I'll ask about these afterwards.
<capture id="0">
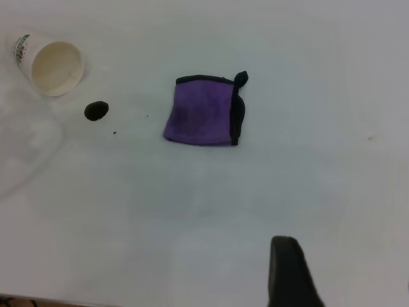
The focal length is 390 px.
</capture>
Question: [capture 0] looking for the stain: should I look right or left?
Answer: Left.

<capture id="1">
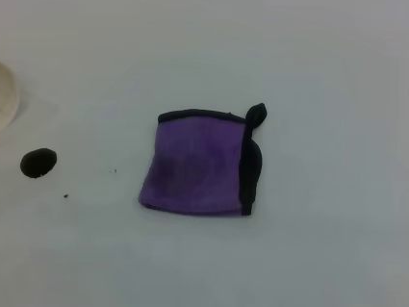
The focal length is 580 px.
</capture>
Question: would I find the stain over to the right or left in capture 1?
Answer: Left.

